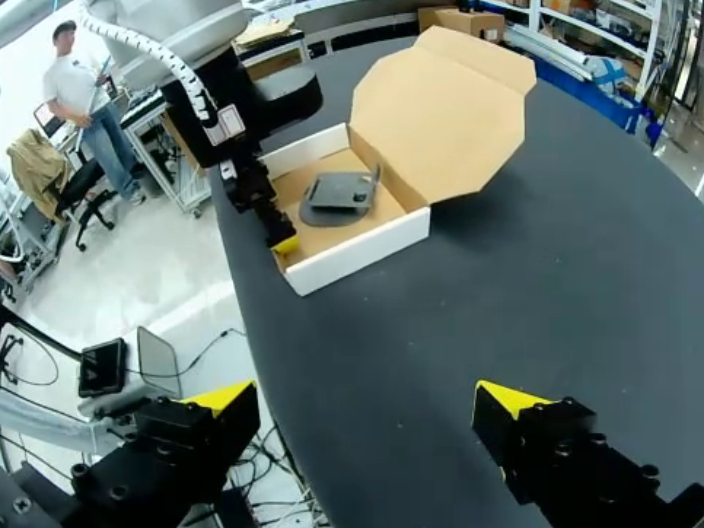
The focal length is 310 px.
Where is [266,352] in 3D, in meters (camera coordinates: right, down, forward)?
(-0.080, 0.081, 0.268)

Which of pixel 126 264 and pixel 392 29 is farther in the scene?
pixel 392 29

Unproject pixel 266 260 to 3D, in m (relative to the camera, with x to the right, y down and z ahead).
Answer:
(-0.095, -0.004, 0.329)

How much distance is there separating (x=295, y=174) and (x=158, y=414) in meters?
0.372

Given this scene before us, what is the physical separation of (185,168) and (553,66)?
9.340ft

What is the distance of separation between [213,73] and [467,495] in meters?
0.348

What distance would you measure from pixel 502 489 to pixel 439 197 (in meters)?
0.253

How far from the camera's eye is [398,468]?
19.3 cm

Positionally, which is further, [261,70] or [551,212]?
[261,70]

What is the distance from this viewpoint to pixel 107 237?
1824 millimetres

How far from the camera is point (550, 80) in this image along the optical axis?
5.730 ft

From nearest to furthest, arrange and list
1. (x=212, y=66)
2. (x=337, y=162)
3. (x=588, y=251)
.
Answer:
(x=212, y=66) → (x=588, y=251) → (x=337, y=162)

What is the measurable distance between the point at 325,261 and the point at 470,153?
0.159 meters

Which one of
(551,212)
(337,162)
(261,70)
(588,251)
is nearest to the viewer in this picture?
(588,251)

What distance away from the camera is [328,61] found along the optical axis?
68.6 cm

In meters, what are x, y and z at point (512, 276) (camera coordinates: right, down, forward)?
(0.154, 0.012, 0.267)

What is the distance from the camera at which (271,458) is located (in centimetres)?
76.5

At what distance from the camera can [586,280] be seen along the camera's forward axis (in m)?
0.246

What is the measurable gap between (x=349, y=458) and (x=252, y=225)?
28.2cm

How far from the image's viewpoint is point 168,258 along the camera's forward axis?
4.878 ft

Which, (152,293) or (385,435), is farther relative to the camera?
(152,293)

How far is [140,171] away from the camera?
1.979 m

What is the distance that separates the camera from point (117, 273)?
1.549 metres
